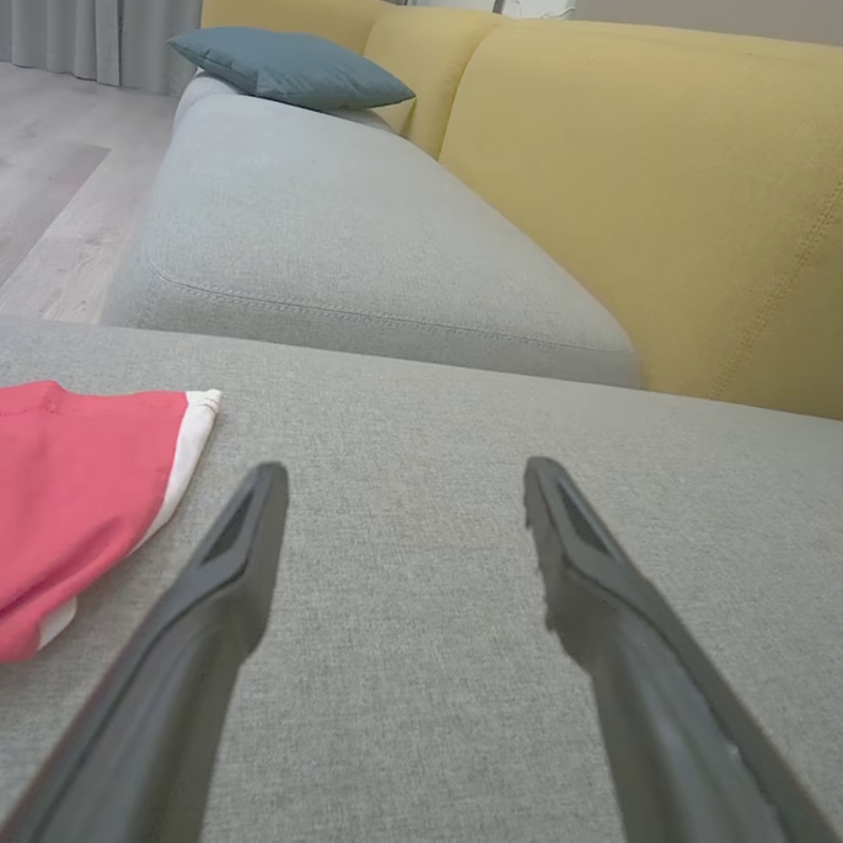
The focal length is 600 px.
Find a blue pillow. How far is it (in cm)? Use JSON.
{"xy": [284, 66], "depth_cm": 141.7}
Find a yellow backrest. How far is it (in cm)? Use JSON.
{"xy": [771, 187], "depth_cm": 58.9}
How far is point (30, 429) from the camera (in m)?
0.216
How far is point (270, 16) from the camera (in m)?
2.369
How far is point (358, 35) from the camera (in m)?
2.422
